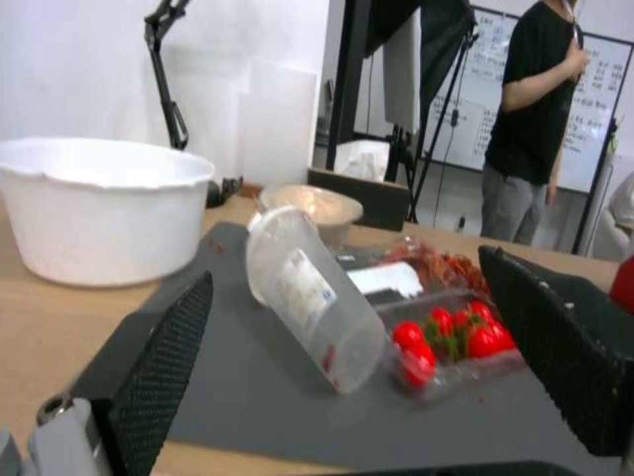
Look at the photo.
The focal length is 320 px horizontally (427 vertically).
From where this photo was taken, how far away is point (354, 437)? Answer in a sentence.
The camera is separated from point (354, 437) by 0.252 m.
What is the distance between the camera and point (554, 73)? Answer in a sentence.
In this image, the depth of point (554, 73) is roughly 1.390 m.
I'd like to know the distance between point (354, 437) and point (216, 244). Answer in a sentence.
Taking depth into account, point (354, 437) and point (216, 244) are 0.332 m apart.
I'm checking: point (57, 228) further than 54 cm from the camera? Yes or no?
no
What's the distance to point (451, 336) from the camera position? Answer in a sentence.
Along the camera's viewing axis, point (451, 336) is 0.349 m out.
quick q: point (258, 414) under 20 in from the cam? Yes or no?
yes
